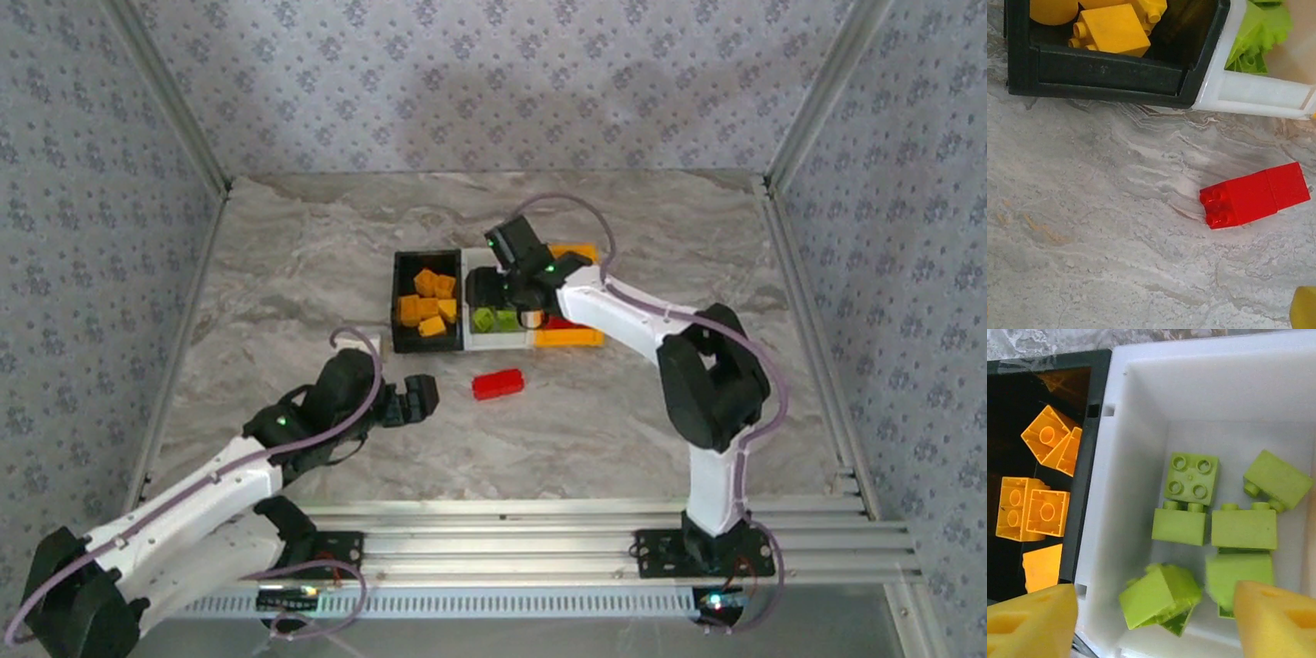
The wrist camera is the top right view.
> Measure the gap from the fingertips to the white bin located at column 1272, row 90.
~20.5 cm.
